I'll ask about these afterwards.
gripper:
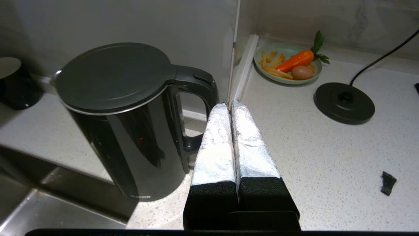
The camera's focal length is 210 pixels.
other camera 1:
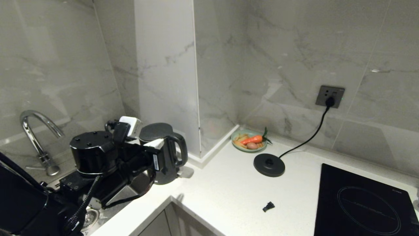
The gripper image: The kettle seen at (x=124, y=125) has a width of 6 inches.
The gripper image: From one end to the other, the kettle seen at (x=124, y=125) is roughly 9 inches.
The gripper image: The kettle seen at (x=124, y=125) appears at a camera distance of 9 inches.
